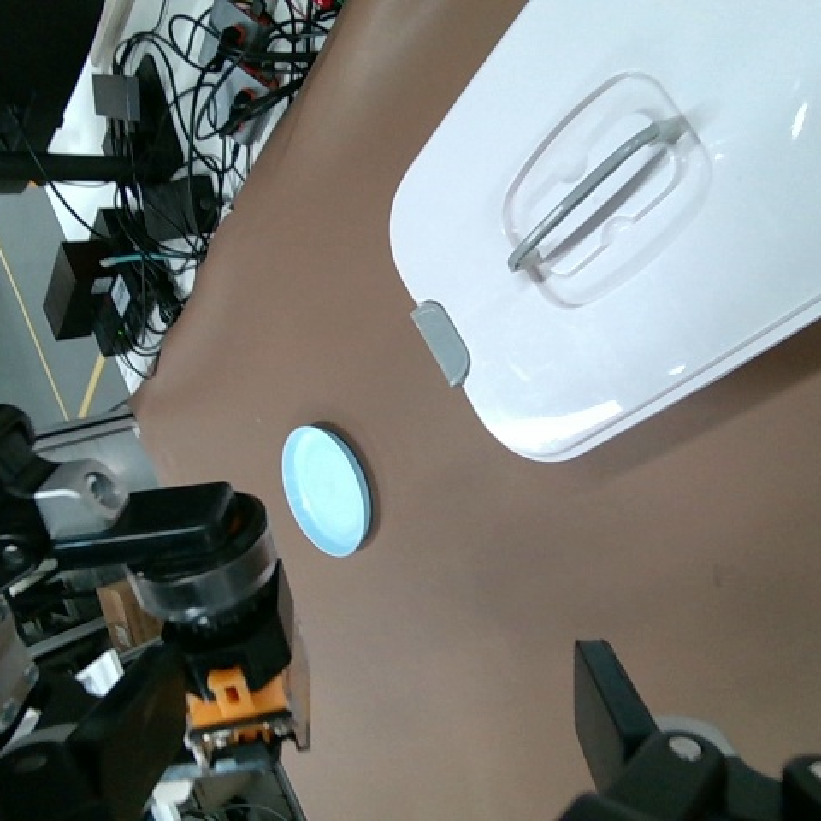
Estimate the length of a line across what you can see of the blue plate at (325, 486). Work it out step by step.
Physical size ~ 18.4 cm
Edges: (305, 427), (348, 555)
Size in pixels = sqrt((348 - 305)**2 + (555 - 427)**2) = 135 px
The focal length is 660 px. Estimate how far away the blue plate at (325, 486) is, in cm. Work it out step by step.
Depth = focal length * physical size / size in pixels = 660 * 18.4 / 135 = 90.0 cm
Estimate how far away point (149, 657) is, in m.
0.14
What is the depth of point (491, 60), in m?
0.41
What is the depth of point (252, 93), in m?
0.80
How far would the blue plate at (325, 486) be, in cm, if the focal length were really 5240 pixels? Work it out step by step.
Depth = focal length * physical size / size in pixels = 5240 * 18.4 / 135 = 714.2 cm
